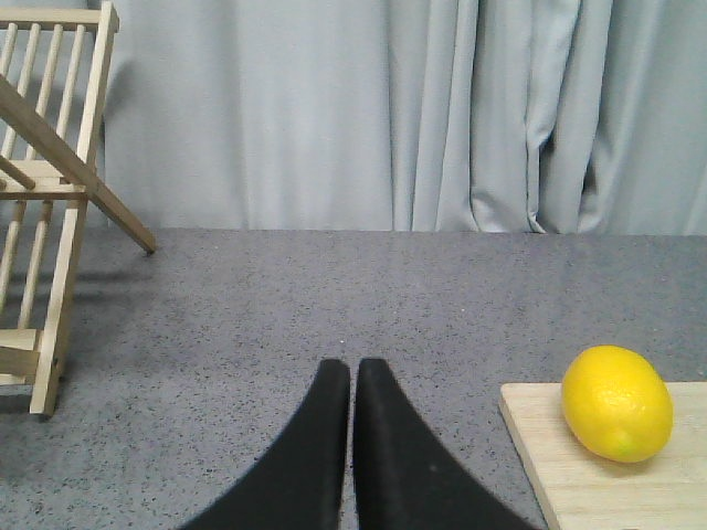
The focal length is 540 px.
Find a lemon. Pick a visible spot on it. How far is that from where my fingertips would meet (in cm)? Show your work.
Where the fingertips would meet: at (352, 397), depth ≈ 11.6 cm
Lemon: at (618, 402), depth ≈ 34.4 cm
Ahead = object depth - fingertip depth = 34.4 - 11.6 = 22.8 cm
Right of the fingertips ≈ 16.6 cm
Down from the fingertips ≈ 6.7 cm
Total distance = √(ahead² + right² + down²) = √(22.8² + 16.6² + 6.7²) = 29.0 cm
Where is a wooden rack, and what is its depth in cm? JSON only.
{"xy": [49, 211], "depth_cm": 47.5}
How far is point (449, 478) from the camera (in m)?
0.07
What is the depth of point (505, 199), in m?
0.72
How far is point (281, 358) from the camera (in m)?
0.48
